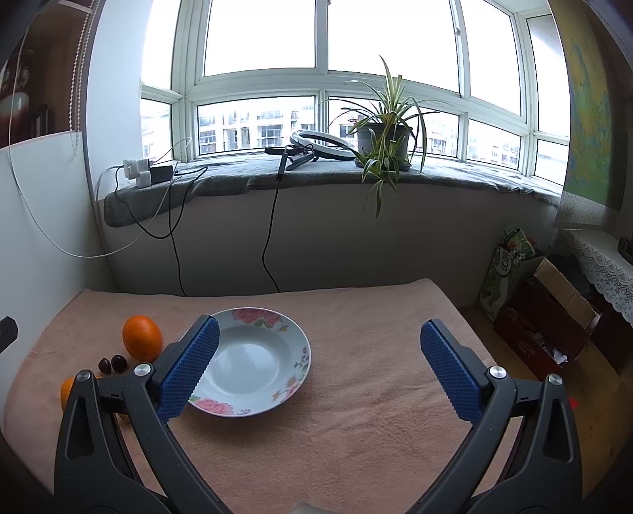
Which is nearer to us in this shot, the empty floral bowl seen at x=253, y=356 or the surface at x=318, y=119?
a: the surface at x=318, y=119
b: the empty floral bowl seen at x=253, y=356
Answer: b
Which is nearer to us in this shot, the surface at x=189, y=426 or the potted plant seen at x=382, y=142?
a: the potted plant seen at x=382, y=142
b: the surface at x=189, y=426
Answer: b
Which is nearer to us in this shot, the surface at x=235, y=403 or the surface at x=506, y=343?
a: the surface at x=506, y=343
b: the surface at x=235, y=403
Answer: b
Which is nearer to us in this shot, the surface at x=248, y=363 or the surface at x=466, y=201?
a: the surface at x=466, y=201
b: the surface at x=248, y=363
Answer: b
